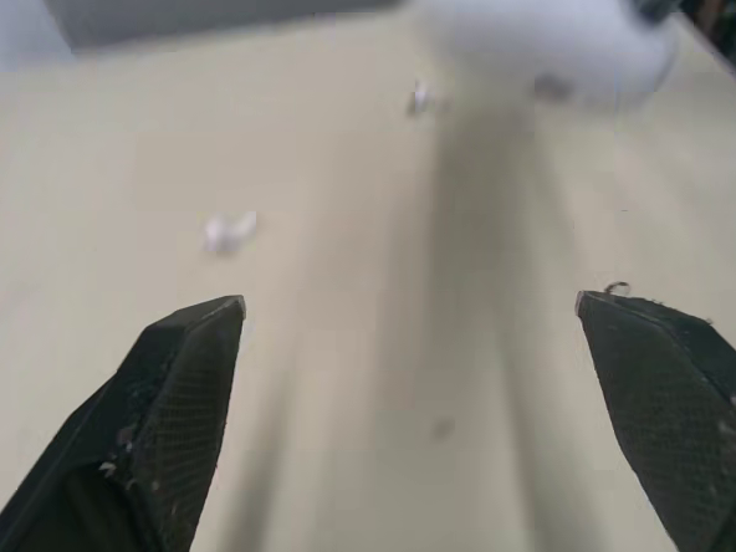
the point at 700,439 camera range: 6 centimetres
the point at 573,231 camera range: 23 centimetres
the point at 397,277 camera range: 23 centimetres
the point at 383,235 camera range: 26 centimetres
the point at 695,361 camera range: 7 centimetres
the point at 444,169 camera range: 30 centimetres
